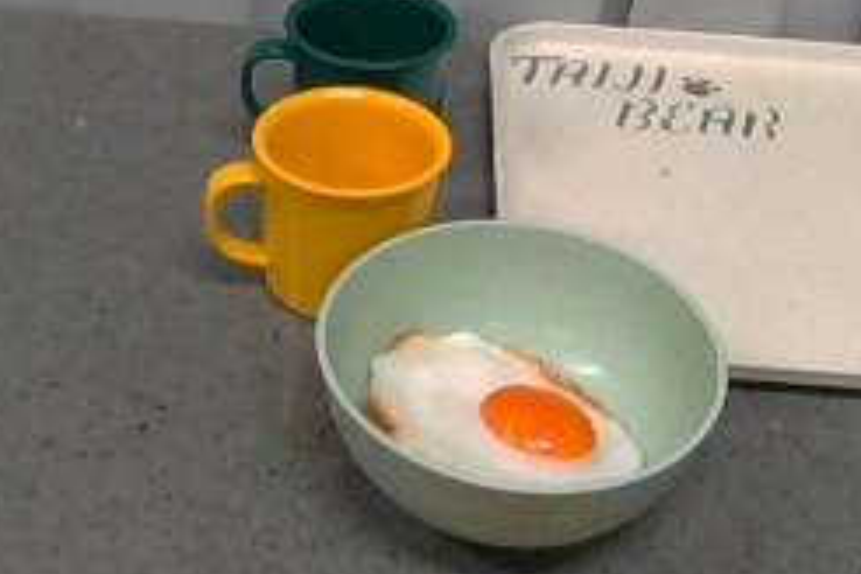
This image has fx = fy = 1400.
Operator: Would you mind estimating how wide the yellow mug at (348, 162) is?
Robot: 89 millimeters
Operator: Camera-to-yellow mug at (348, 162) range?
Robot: 573 millimeters
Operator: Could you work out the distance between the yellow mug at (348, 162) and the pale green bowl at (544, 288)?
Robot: 104 millimeters
